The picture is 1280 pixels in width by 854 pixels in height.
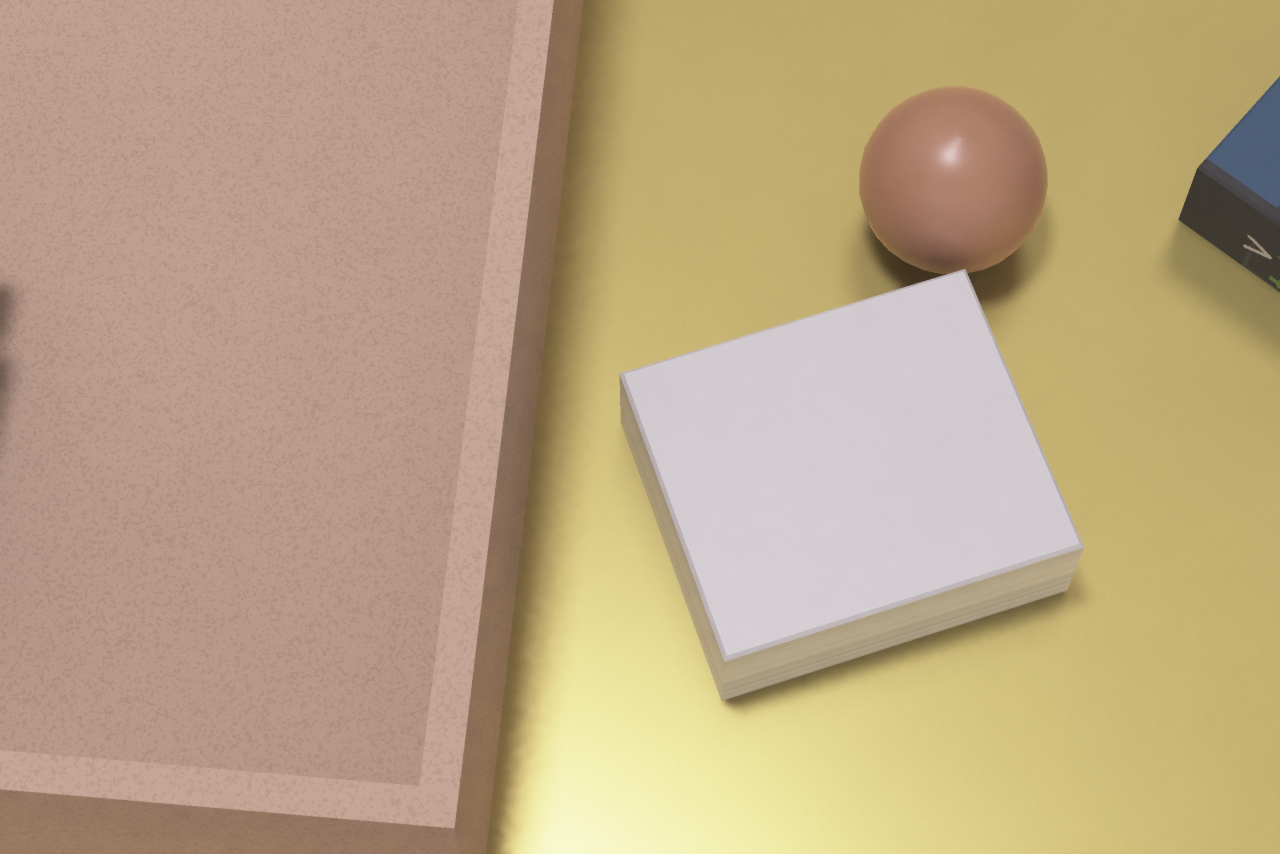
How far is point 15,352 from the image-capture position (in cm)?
63.4

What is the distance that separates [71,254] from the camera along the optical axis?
644mm

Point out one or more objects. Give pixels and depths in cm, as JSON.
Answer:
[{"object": "ball", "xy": [953, 180], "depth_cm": 60.9}]

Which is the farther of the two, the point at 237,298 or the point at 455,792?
the point at 237,298

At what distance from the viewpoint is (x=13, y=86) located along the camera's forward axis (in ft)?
2.17

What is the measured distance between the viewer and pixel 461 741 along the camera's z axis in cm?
52.1

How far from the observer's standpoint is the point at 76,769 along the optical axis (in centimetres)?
51.9

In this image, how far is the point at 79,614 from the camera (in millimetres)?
608

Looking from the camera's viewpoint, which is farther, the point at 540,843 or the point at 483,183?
the point at 483,183

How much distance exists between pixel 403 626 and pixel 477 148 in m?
0.12

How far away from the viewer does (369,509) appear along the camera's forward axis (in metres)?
0.62

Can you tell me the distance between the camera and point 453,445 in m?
0.62

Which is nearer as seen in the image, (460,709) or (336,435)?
(460,709)

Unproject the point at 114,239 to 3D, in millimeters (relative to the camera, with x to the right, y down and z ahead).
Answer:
(-123, -44, 646)

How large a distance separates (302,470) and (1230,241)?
220 millimetres

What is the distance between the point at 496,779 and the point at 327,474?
0.08 meters

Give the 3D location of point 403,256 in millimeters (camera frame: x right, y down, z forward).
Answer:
(-55, -40, 644)

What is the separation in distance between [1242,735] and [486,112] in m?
0.23
